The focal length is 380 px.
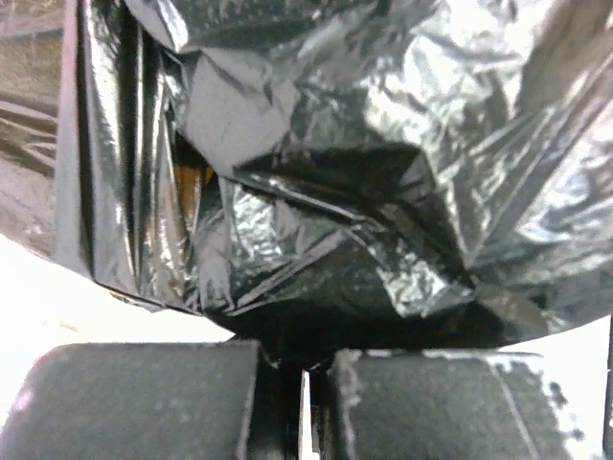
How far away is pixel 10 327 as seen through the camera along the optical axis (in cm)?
37.3

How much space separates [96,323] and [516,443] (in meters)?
0.393

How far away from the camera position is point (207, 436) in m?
0.029

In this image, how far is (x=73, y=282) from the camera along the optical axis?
0.358m

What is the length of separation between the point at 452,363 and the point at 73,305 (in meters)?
0.408

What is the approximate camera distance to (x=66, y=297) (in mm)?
359

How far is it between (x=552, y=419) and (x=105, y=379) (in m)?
0.037

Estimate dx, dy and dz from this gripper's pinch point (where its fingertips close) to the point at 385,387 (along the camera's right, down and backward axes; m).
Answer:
(0.008, -0.006, 0.117)

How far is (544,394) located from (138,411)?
0.111ft

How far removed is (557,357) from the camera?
0.840 feet

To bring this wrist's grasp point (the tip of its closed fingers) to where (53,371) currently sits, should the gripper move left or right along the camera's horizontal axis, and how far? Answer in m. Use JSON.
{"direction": "left", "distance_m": 0.021}

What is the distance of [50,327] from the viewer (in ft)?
1.185

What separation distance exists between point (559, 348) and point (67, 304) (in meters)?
0.419

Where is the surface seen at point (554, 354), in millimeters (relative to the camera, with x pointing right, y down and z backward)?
(167, 85, -257)

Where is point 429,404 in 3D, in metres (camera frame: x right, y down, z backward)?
(0.010, 0.014, -0.031)

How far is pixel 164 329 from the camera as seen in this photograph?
12.99 inches

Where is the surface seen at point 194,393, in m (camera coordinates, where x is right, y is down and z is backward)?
(-0.010, 0.014, -0.031)

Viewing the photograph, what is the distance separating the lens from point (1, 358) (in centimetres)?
37.3

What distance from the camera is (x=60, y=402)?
31 millimetres

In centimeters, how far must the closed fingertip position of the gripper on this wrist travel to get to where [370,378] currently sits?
11.7
